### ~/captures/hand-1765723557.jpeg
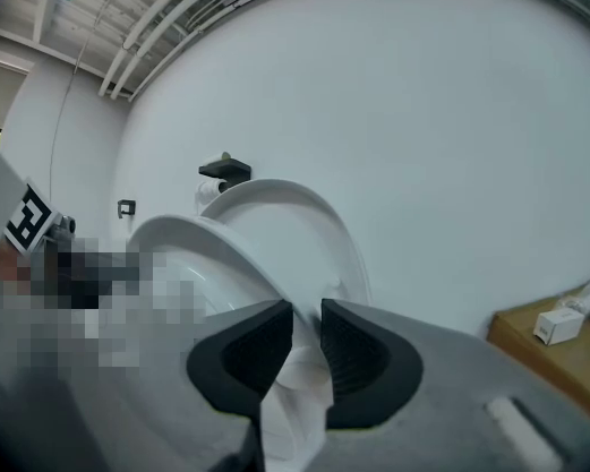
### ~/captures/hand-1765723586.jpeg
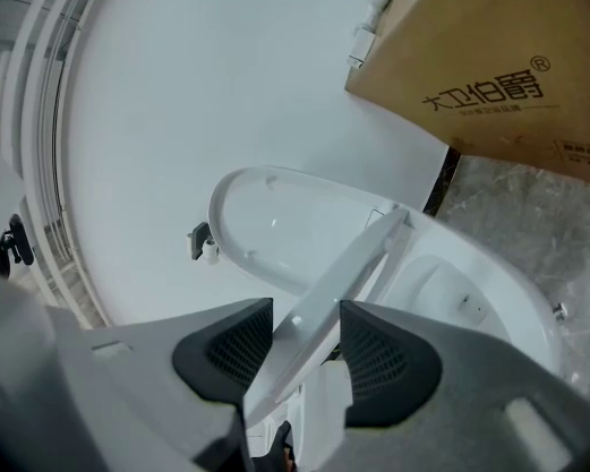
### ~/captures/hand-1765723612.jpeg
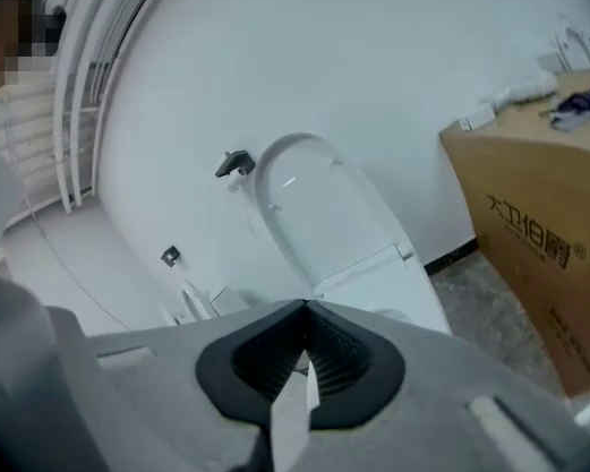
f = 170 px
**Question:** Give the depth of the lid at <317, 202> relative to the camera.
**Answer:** 544 millimetres

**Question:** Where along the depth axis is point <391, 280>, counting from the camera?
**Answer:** 464 millimetres

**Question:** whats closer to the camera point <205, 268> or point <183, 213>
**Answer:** point <183, 213>

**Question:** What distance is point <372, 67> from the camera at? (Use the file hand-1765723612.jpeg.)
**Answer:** 424 millimetres

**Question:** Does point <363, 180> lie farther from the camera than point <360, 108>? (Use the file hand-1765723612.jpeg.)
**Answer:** no

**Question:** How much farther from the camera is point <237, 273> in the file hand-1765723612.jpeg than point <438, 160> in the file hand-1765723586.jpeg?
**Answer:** 635 millimetres

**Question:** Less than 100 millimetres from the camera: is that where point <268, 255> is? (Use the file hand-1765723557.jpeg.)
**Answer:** no

